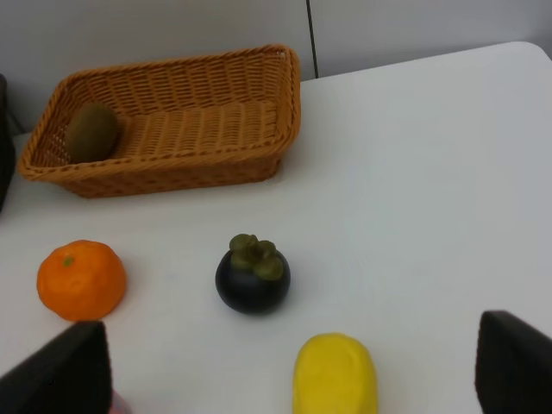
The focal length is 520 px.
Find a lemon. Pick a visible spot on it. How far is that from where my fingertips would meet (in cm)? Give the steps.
Where the fingertips would meet: at (288, 338), depth: about 12.0 cm
Lemon: at (335, 375), depth: about 33.5 cm
Forward = object depth - fingertip depth = 33.5 - 12.0 = 21.5 cm
Right of the fingertips: about 3.4 cm
Down from the fingertips: about 7.6 cm
Total distance = sqrt(forward^2 + right^2 + down^2) = sqrt(21.5^2 + 3.4^2 + 7.6^2) = 23.1 cm
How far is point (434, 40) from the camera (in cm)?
70.7
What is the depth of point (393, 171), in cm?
54.6
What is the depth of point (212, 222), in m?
0.528
